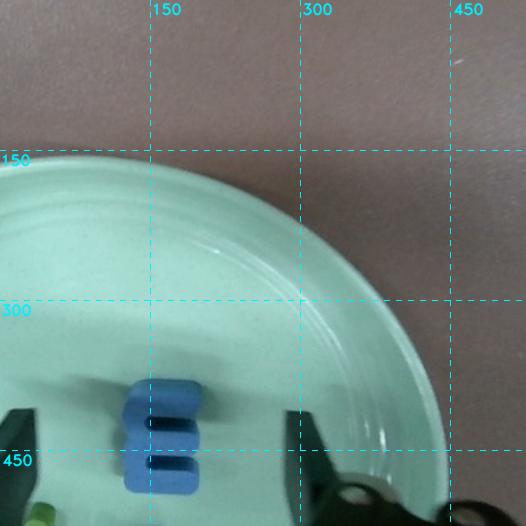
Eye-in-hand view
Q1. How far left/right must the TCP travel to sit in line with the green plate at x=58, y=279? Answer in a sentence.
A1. The left/right displacement of the green plate at x=58, y=279 relative to the tool tip is 31mm left.

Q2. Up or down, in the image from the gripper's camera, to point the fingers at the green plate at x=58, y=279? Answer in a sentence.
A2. In image space, the end effector points at the green plate at x=58, y=279 after moving up.

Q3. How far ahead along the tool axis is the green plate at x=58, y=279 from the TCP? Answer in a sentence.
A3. The remaining forward travel before the fingers are even with the green plate at x=58, y=279 is 15mm.

